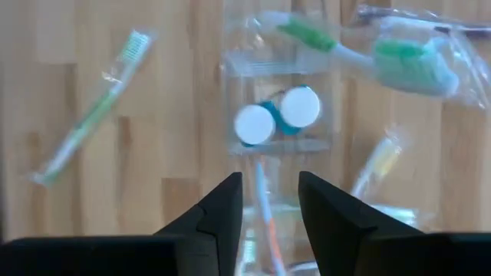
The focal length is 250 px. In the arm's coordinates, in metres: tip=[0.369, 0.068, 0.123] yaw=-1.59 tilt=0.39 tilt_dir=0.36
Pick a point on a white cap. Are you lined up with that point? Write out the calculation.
White cap: at (255, 125)
Going straight down, the gripper lands at: (282, 157)
Error right in the image ≈ -0.012 m
Error up in the image ≈ 0.026 m
Image right, in the arm's axes = (cos(yaw), sin(yaw)) = (cos(-1.59), sin(-1.59)) = (-0.019, -1.000)
Image up, in the arm's axes = (-sin(yaw), cos(yaw)) = (1.000, -0.019)
Move = error right × image right + error up × image up = -0.012 × (-0.019, -1.000) + 0.026 × (1.000, -0.019) = (0.026, 0.012) m
New position = tip + move = (0.369, 0.068) + (0.026, 0.012) = (0.395, 0.080) m
Length of the move = √(0.026² + 0.012²) = 0.029 m
Lined up (within 0.02 m)? 0.029 ≥ 0.02, so no
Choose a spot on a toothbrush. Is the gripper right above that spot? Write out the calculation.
Toothbrush: at (139, 43)
Going straight down, the gripper lands at: (282, 157)
Error right in the image ≈ -0.134 m
Error up in the image ≈ 0.109 m
Image right, in the arm's axes = (cos(yaw), sin(yaw)) = (cos(-1.59), sin(-1.59)) = (-0.019, -1.000)
Image up, in the arm's axes = (-sin(yaw), cos(yaw)) = (1.000, -0.019)
Move = error right × image right + error up × image up = -0.134 × (-0.019, -1.000) + 0.109 × (1.000, -0.019) = (0.112, 0.132) m
New position = tip + move = (0.369, 0.068) + (0.112, 0.132) = (0.481, 0.200) m
Length of the move = √(0.112² + 0.132²) = 0.173 m
Lined up (within 0.02 m)? 0.173 ≥ 0.02, so no
